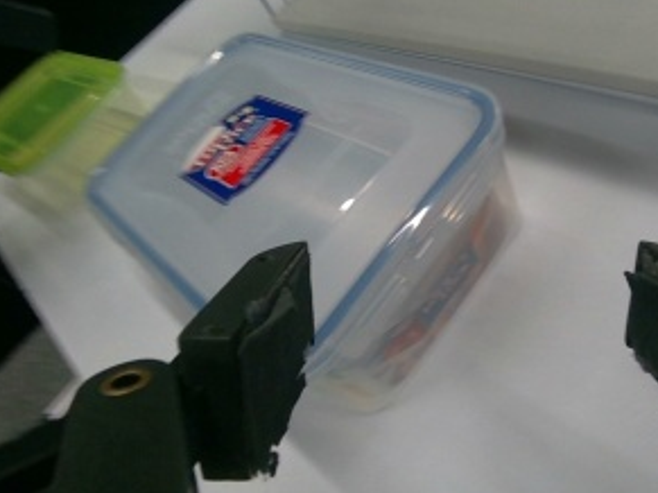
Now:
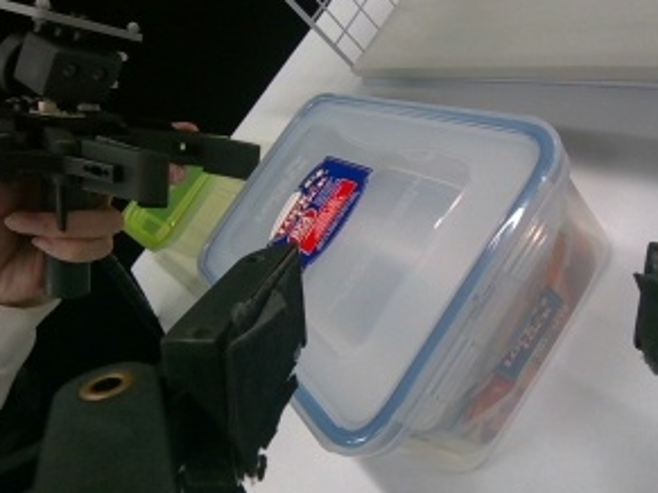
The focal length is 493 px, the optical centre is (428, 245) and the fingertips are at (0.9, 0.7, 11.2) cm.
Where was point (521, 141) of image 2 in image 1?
[464, 105]
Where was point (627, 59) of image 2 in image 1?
[549, 56]
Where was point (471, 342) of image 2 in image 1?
[403, 281]
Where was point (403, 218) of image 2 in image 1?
[340, 162]
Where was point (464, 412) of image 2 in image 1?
[382, 352]
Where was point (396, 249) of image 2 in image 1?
[331, 192]
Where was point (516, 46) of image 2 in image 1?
[448, 27]
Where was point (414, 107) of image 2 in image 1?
[355, 60]
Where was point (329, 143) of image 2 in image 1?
[257, 82]
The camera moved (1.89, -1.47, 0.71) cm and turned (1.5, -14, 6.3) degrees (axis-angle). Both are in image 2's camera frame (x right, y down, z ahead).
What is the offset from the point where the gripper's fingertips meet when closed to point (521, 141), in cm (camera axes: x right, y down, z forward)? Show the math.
In image 1: (464, 105)
Lens distortion: small
Corrected for the turn = (464, 105) rotated by (-1.5, 14, -6.3) degrees = (573, 103)
Parallax in x = 573 - 521 = 52 px
Pixels from centre = 573 - 428 = 145 px
Depth = (focal length * move right - pixels from centre * move ahead) / parallax = (493 * 1.89 - 145 * 0.71) / 52 = (931.77 - 102.95) / 52 = 828.82 / 52 = 15.9 cm
Right of the camera = (x - centre x) * depth / focal length = (521 - 428) * 15.9 / 493 = 3.0 cm
Down from the camera = (y - centre y) * depth / focal length = (141 - 245) * 15.9 / 493 = -3.4 cm
From the fingertips = (right, down, depth) - fingertips = (3.0, -3.4, 15.9) - (0.9, 0.7, 11.2) = (2.1, -4.1, 4.7) cm
Between the fingers? no
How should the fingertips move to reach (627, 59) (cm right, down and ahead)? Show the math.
In image 1: (549, 56)
Lens distortion: small
Corrected for the turn = (549, 56) rotated by (-1.5, 14, -6.3) degrees = (662, 34)
Parallax in x = 662 - 627 = 35 px
Pixels from centre = 662 - 428 = 234 px
Depth = (focal length * move right - pixels from centre * move ahead) / parallax = (493 * 1.89 - 234 * 0.71) / 35 = (931.77 - 166.14) / 35 = 765.63 / 35 = 21.9 cm
Right of the camera = (x - centre x) * depth / focal length = (627 - 428) * 21.9 / 493 = 8.8 cm
Down from the camera = (y - centre y) * depth / focal length = (59 - 245) * 21.9 / 493 = -8.3 cm
From the fingertips = (right, down, depth) - fingertips = (8.8, -8.3, 21.9) - (0.9, 0.7, 11.2) = (7.9, -9.0, 10.7) cm
Between the fingers? no
